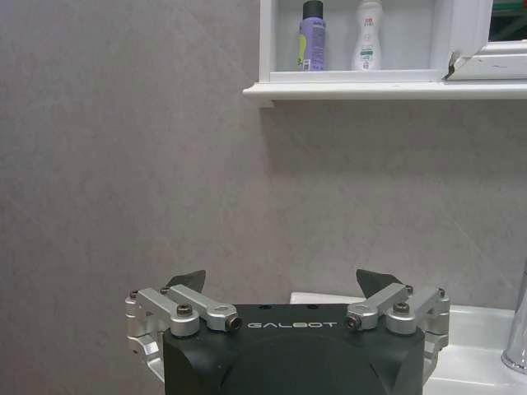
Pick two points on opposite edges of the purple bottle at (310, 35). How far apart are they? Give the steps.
Physical size ≈ 4.2 cm
Endpoints: (299, 35), (324, 36)
Apparent size = √((324 - 299)² + (36 - 35)²) = 25 px
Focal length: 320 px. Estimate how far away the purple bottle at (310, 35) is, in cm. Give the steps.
Depth = focal length · physical size / apparent size = 320 · 4.2 / 25 = 53.8 cm
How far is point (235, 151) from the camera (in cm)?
64.9
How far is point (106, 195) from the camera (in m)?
0.71
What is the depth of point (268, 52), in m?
0.51
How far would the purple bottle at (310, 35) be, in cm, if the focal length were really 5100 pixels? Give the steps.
Depth = focal length · physical size / apparent size = 5100 · 4.2 / 25 = 856.8 cm
